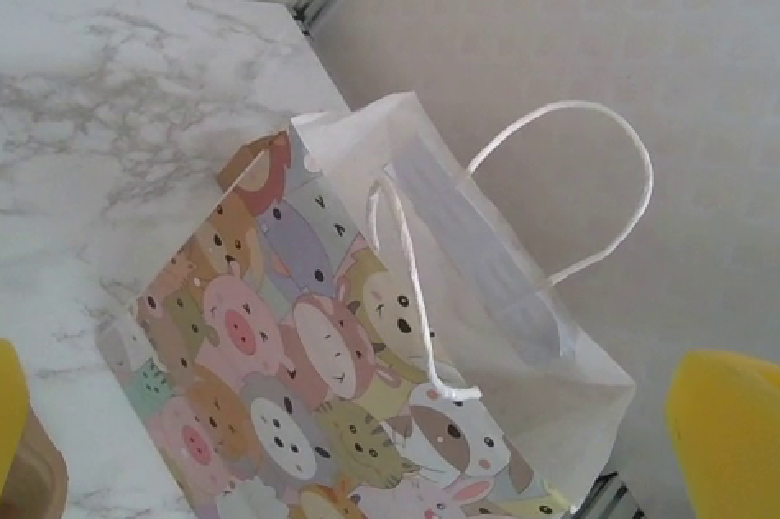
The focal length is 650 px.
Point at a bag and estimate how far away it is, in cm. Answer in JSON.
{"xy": [286, 357], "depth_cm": 33.0}
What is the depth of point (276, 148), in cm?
30.5
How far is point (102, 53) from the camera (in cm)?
63.1
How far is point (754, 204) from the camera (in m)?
0.62
